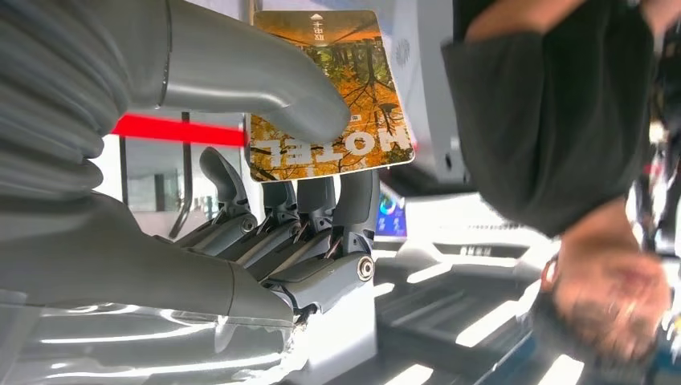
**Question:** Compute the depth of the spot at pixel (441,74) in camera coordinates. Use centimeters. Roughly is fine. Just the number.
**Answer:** 101

